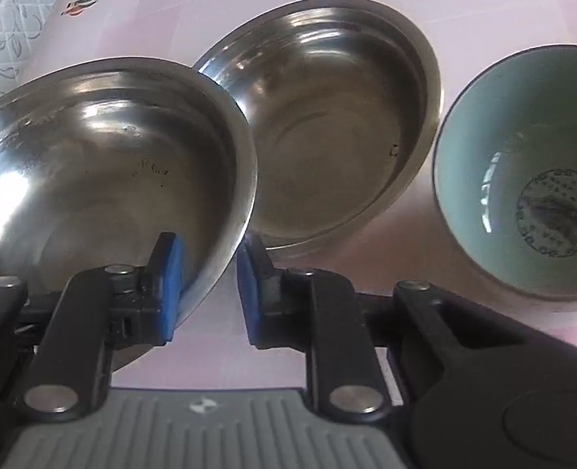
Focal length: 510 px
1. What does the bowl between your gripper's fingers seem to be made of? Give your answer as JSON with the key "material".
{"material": "metal"}
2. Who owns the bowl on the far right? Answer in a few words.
Can't tell from the photo.
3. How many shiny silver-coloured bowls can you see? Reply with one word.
Two
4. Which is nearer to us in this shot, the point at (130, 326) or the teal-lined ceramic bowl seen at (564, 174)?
The point at (130, 326)
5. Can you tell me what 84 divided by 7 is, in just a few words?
It's 12.
